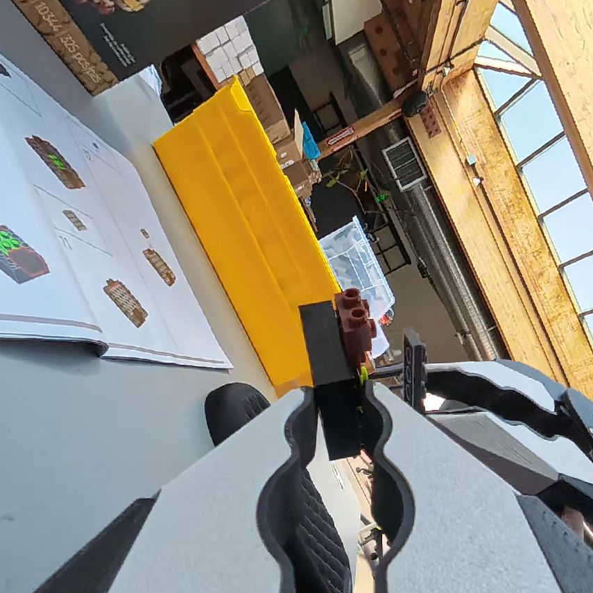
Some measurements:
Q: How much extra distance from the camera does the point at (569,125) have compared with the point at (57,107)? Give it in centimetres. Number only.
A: 407.0
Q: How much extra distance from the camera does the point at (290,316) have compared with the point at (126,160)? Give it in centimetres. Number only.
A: 9.2
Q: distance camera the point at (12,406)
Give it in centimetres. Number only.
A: 18.2
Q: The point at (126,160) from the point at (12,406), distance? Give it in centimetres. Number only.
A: 32.8
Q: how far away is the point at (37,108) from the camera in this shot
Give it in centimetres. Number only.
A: 35.5
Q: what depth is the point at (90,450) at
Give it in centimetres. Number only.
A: 20.7
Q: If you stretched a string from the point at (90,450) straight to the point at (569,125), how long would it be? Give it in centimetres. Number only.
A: 492.0
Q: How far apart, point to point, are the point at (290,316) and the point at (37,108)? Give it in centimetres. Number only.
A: 28.5
